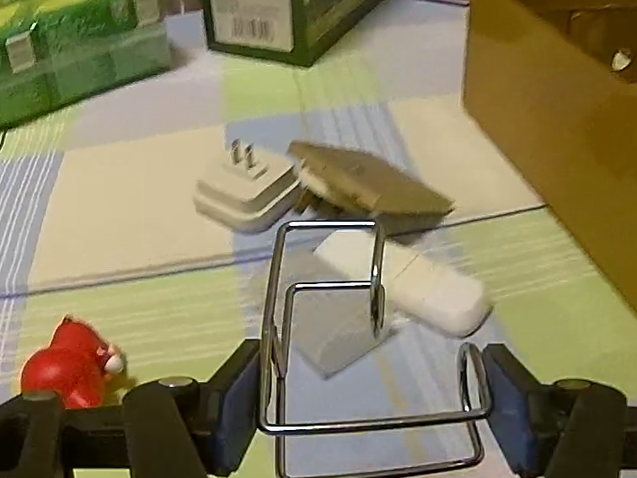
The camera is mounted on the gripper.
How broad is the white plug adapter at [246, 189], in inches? 2.6 inches
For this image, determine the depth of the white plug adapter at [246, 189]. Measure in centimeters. 42.0 centimeters
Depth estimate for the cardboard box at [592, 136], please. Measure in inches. 14.6 inches
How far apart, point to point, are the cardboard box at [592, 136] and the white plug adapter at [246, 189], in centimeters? 22.9 centimeters
